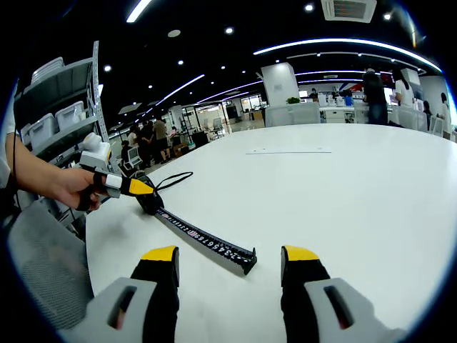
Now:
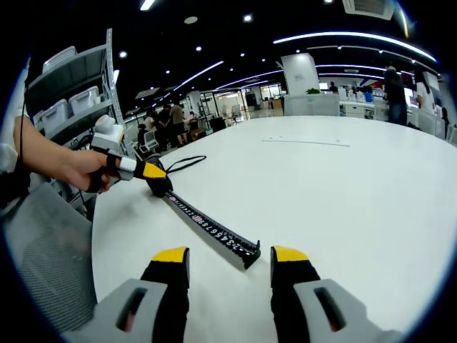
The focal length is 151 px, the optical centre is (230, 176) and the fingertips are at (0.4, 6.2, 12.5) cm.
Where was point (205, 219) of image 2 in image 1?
[200, 233]
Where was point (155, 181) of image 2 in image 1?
[146, 199]
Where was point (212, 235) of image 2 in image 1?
[209, 247]
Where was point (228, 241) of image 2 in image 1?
[225, 251]
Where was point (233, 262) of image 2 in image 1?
[232, 270]
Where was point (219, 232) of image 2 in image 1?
[216, 244]
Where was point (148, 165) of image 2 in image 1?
[134, 181]
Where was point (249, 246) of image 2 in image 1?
[245, 254]
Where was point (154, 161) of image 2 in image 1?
[145, 179]
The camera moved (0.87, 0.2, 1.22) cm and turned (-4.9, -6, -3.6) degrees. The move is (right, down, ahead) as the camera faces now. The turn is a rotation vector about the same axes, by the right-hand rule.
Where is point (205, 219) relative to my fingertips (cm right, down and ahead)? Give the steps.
In image 1: (200, 233)
Lens distortion: small
Corrected for the turn = (200, 233) rotated by (4.9, 6, 3.6) degrees = (214, 216)
Disparity in x = 214 - 205 = 9 px, too small to triangulate
Estimated depth ≈ 19.8 cm
Right of the camera ≈ -3.5 cm
Down from the camera ≈ 5.8 cm
Offset = (right, down, depth) - fingertips = (-3.5, 5.8, 19.8) - (0.4, 6.2, 12.5) = (-3.9, -0.4, 7.3) cm
Would closing now pinch that exact spot? no
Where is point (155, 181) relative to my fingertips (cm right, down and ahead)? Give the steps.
In image 1: (146, 199)
Lens distortion: too large to triangulate
Estimated depth ≈ 29.4 cm
Right of the camera ≈ -16.1 cm
Down from the camera ≈ 1.2 cm
Offset = (right, down, depth) - fingertips = (-16.1, 1.2, 29.4) - (0.4, 6.2, 12.5) = (-16.5, -5.0, 16.9) cm
Would closing now pinch that exact spot? no
